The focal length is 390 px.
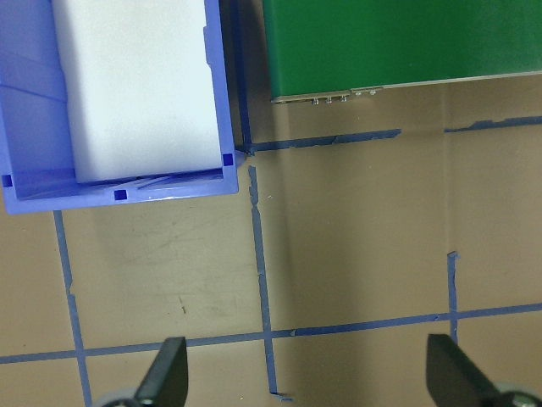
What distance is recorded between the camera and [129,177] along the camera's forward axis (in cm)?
44.3

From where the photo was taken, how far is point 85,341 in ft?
1.649

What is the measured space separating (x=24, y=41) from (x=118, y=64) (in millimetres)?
89

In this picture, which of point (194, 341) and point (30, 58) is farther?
point (194, 341)

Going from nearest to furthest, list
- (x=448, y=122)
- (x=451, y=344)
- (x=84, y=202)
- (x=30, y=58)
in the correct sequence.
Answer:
(x=451, y=344) < (x=84, y=202) < (x=30, y=58) < (x=448, y=122)

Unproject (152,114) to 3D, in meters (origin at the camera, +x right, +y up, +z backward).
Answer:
(-0.135, 0.100, -0.435)

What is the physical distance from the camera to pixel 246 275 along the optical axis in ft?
1.615

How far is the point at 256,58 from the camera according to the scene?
1.494 ft

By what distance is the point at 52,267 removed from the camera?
48.9cm

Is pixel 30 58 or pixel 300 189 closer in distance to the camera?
pixel 30 58

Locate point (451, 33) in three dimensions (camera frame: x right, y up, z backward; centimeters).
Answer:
(17.5, 16.8, -38.6)

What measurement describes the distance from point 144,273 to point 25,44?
0.908 ft

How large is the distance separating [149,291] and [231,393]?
0.565 ft

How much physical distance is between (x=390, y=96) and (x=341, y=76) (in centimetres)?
10.2

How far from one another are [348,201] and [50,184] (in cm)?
32.7

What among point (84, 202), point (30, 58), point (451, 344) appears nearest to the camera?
point (451, 344)

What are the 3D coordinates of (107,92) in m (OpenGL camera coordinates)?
(-0.184, 0.122, -0.431)

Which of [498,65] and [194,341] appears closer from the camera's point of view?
[498,65]

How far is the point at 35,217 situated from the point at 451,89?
52.5cm

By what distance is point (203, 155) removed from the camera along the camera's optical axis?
0.440 meters

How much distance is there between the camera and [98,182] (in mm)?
442

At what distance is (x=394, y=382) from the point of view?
0.513m

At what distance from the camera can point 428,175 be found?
476mm
